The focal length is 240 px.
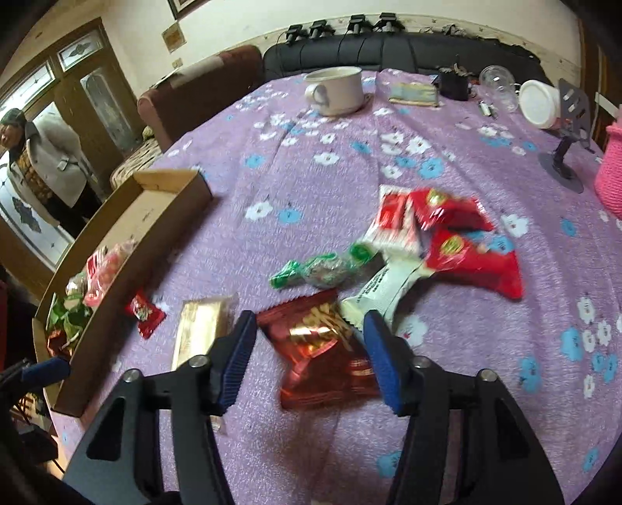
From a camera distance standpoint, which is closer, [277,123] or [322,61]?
[277,123]

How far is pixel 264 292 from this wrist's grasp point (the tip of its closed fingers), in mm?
43

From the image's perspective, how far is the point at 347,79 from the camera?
24.7 centimetres

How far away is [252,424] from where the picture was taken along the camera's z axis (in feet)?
0.350

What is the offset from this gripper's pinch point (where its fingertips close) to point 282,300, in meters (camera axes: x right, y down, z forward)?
(-0.018, -0.009, 0.021)

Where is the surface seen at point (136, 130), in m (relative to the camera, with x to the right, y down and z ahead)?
(-2.214, -1.634, 2.161)

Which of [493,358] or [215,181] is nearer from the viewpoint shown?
[493,358]

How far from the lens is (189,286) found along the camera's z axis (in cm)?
17.5

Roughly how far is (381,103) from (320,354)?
1.072ft

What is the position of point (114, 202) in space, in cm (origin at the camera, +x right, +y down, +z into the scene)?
(-30.2, -8.5, 27.6)

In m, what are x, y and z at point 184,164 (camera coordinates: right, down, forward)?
(-0.190, -0.142, 0.314)

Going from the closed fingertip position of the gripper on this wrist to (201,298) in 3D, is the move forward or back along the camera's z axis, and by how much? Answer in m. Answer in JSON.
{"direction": "forward", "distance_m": 0.036}

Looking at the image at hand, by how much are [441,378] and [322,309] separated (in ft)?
0.213

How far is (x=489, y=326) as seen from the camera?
0.107 metres

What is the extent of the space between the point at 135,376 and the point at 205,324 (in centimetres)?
8.0

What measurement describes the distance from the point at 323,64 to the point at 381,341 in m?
1.481

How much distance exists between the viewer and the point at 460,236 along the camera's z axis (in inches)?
5.20

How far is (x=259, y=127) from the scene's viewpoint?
323 millimetres

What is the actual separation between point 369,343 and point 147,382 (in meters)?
0.094

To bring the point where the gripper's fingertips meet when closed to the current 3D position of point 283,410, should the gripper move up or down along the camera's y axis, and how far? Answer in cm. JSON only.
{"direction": "down", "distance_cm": 4.6}

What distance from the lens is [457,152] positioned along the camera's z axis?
0.196m

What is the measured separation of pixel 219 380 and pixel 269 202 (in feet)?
0.550

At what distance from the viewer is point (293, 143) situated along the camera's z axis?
26.4 centimetres

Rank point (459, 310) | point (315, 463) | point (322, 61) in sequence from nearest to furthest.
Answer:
1. point (315, 463)
2. point (459, 310)
3. point (322, 61)

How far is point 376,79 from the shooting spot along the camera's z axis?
1.220 ft

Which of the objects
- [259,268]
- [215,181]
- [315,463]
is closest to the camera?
[315,463]

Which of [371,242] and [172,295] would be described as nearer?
[371,242]
